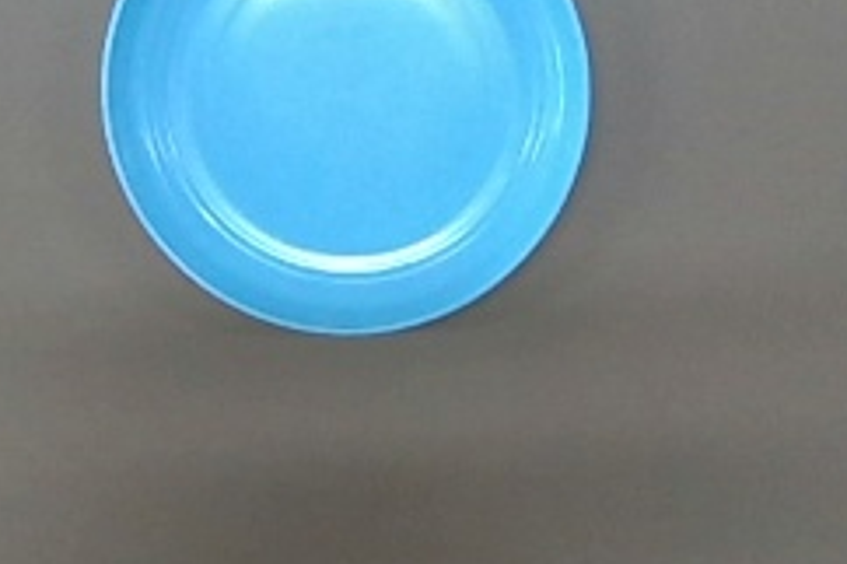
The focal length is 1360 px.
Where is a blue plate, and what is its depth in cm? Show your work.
Pixel: (348, 47)
Endpoints: (103, 89), (586, 89)
Apparent size = 586 − 103 = 483 px
Physical size ≈ 19.5 cm
Depth = focal length × physical size / apparent size = 1360 × 19.5 / 483 = 54.9 cm
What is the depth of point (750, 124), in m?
0.572
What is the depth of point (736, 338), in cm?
58.7
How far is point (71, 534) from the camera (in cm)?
60.7
